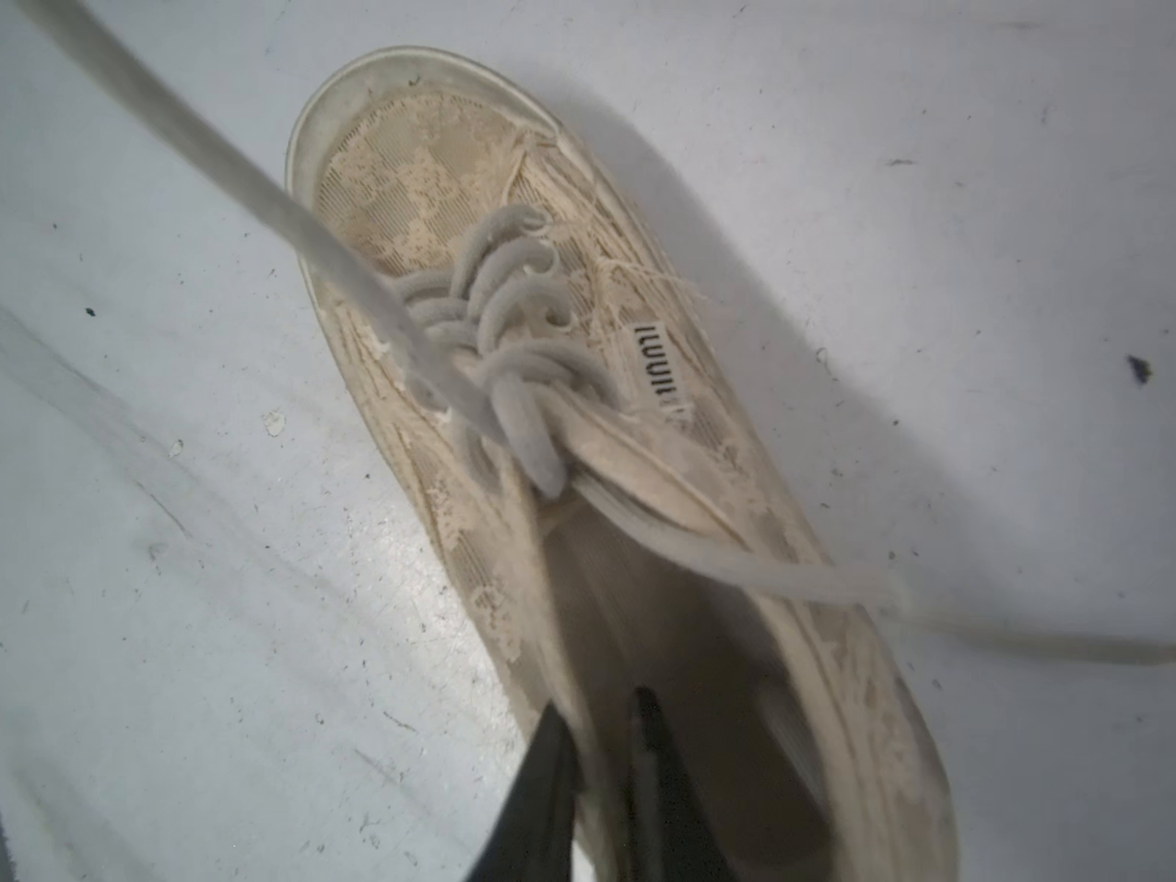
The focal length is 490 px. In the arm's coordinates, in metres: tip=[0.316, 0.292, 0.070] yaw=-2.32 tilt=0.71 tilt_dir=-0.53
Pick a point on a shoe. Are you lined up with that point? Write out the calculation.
Shoe: at (438, 170)
Spot straight below the gripper: (602, 722)
Gap right in the picture ≈ -0.051 m
Gap up in the picture ≈ 0.130 m
Picture right, in the arm's axes = (cos(yaw), sin(yaw)) = (cos(-2.32), sin(-2.32)) = (-0.681, -0.732)
Picture up, in the arm's axes = (-sin(yaw), cos(yaw)) = (0.732, -0.681)
Move = gap right × picture right + gap up × picture up = -0.051 × (-0.681, -0.732) + 0.130 × (0.732, -0.681) = (0.130, -0.051) m
Target = tip + move = (0.316, 0.292) + (0.130, -0.051) = (0.446, 0.241) m
Length of the move = √(0.130² + (-0.051)²) = 0.140 m
Lined up (within 0.02 m)? 0.140 ≥ 0.02, so no
